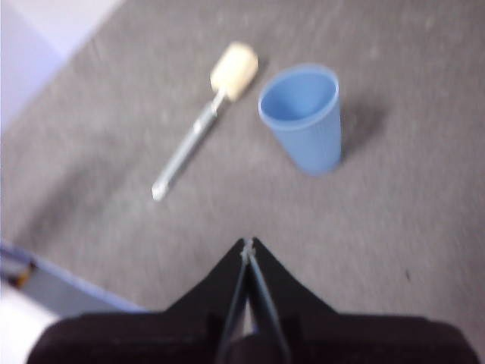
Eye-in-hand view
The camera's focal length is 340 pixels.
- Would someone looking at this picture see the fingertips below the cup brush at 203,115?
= yes
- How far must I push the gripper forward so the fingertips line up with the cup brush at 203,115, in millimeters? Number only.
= 404
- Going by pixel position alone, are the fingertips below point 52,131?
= yes
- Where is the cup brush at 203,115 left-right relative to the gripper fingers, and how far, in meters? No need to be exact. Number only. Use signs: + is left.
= 0.07
